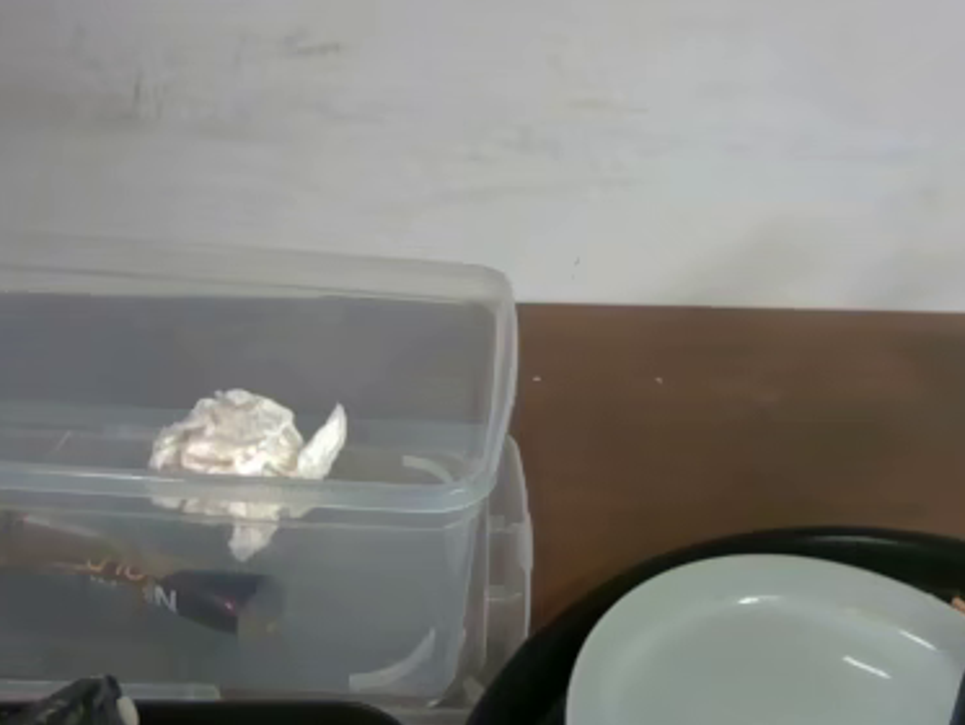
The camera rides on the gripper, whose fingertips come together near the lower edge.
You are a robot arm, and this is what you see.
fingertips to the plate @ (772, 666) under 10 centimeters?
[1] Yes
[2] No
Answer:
[2]
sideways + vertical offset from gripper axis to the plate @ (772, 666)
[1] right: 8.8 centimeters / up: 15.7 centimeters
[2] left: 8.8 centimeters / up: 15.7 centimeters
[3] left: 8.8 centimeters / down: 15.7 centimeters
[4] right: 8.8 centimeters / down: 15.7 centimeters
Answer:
[4]
